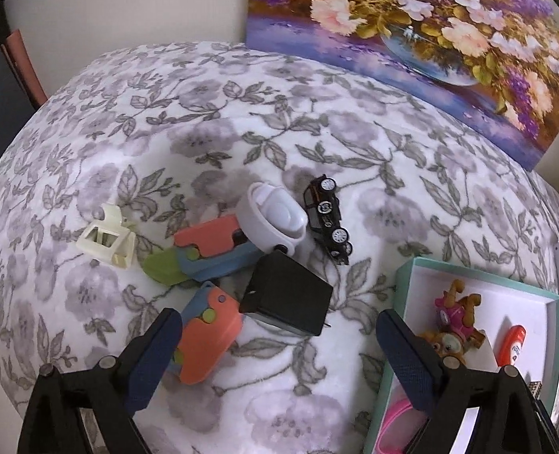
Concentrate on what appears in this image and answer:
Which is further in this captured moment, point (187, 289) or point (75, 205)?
point (75, 205)

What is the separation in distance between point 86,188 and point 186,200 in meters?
0.141

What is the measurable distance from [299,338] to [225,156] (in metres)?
0.184

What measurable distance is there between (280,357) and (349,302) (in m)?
0.067

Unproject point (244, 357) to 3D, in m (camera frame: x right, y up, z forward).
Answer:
(-0.025, -0.095, 0.159)

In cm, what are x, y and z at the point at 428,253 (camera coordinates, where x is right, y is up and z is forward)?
(14.0, -2.3, 20.0)

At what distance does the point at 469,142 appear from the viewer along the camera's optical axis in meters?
0.283

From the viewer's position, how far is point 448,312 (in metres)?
0.148

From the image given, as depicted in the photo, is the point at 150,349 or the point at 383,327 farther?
the point at 383,327

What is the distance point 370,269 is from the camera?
0.192 meters

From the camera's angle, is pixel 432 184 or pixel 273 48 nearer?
pixel 432 184

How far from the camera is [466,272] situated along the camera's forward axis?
0.544 ft

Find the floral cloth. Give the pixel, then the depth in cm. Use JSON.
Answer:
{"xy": [278, 128], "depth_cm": 25.6}

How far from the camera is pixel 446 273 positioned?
0.173m

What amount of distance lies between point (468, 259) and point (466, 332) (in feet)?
0.317

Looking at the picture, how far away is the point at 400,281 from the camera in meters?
0.174

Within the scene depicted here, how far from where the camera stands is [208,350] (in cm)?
14.3

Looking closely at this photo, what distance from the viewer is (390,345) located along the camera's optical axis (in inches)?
3.63
